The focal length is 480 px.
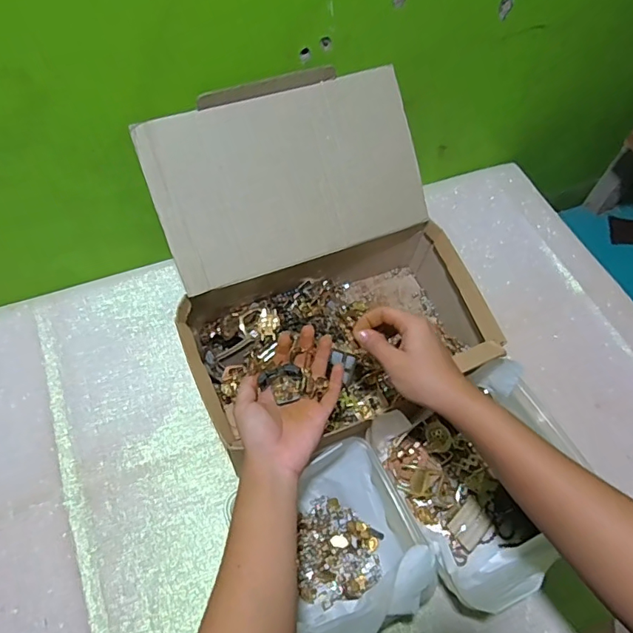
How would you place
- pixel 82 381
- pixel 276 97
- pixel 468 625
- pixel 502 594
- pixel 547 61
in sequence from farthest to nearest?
pixel 547 61 → pixel 82 381 → pixel 276 97 → pixel 468 625 → pixel 502 594

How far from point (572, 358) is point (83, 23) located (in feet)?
2.205

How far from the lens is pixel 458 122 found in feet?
2.319

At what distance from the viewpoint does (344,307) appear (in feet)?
2.124

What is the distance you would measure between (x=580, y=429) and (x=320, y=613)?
38.5 cm

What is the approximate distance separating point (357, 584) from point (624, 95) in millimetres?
852

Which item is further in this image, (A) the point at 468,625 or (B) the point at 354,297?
(B) the point at 354,297

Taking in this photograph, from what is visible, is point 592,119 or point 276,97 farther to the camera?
point 592,119

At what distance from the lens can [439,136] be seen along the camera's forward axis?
28.60 inches

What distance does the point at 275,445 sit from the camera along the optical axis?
0.423m

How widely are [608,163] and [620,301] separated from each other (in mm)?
373

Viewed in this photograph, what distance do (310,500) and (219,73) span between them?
0.470m

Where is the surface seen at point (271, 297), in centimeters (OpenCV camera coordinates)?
(-6.0, -2.5, 63.2)

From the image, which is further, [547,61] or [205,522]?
[547,61]

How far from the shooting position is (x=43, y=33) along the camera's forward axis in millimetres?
421

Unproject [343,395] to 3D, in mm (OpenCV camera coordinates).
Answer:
(31, 91, 557)

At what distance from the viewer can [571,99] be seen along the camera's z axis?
76.8 cm

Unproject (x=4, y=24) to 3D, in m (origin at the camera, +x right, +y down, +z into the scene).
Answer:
(-0.260, -0.242, 0.401)

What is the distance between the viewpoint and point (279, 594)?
1.131 feet

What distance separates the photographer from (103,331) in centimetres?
64.0

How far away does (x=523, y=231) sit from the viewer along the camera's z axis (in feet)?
2.457

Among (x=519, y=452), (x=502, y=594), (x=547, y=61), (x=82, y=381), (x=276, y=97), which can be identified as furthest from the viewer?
(x=547, y=61)

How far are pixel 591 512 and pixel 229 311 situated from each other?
0.435 m
